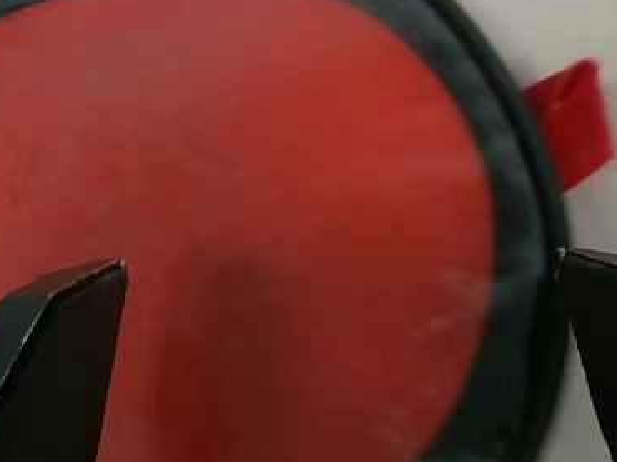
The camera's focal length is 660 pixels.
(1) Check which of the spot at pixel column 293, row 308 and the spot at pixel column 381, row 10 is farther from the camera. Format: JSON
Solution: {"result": "spot at pixel column 381, row 10"}
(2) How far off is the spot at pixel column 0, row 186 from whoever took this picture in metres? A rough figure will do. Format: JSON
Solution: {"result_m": 0.13}
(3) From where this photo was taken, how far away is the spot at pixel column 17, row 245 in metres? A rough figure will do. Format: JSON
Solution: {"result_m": 0.13}
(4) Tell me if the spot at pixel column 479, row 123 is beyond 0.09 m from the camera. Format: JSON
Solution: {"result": true}
